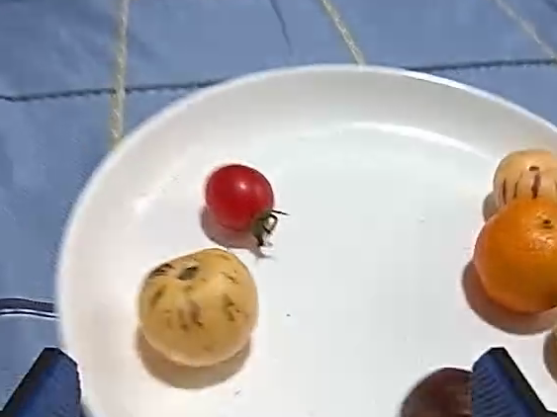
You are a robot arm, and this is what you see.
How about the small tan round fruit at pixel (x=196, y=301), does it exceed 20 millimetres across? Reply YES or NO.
YES.
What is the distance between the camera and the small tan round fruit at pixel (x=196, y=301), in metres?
Roughly 0.192 metres.
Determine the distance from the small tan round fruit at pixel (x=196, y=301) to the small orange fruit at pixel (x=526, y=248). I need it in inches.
They're about 4.9 inches apart.
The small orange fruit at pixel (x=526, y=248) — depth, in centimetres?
It's 21.9 centimetres away.
